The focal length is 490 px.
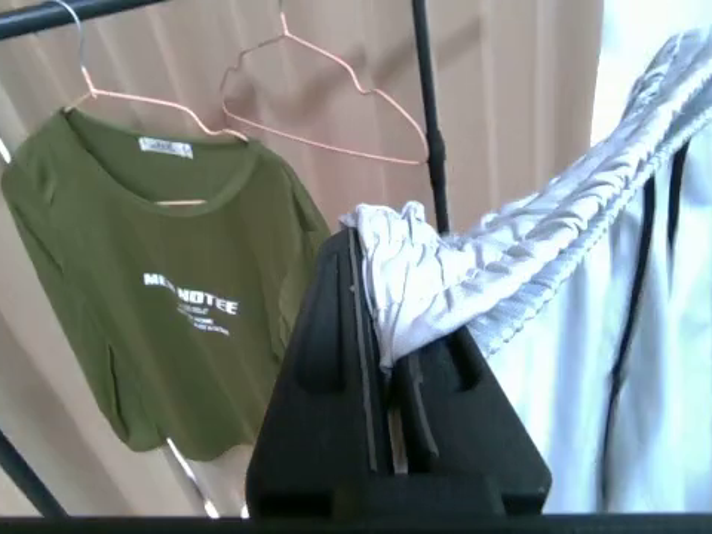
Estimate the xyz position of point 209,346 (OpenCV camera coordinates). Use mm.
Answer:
(-201, 108, 652)

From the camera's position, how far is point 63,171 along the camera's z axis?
54.6 cm

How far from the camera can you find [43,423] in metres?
0.839

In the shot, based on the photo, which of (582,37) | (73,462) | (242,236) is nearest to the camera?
(242,236)

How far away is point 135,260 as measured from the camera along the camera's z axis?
0.603 meters

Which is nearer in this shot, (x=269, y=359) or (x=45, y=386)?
(x=269, y=359)

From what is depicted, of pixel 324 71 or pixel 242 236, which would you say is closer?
pixel 242 236

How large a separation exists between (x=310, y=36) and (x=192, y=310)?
0.523 metres

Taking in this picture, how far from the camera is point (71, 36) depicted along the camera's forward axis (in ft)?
2.091

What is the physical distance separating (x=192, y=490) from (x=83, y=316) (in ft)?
1.813

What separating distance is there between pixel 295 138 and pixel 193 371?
46.7 centimetres

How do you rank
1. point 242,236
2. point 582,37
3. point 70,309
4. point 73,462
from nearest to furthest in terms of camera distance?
point 242,236
point 70,309
point 73,462
point 582,37

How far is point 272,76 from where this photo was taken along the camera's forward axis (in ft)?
2.713

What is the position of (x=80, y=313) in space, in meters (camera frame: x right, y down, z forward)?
(-0.406, 0.069, 0.691)

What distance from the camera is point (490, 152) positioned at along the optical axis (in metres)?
1.240

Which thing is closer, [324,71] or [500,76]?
[324,71]

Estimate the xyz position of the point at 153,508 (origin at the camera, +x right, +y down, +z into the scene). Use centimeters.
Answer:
(-45.7, 54.2, 106.2)

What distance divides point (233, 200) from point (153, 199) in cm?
11.1

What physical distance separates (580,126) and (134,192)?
4.205ft

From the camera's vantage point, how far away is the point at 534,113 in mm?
1277

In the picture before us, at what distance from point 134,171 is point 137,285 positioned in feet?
0.572

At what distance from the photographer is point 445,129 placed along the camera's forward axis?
1117 mm

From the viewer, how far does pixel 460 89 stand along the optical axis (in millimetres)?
1096
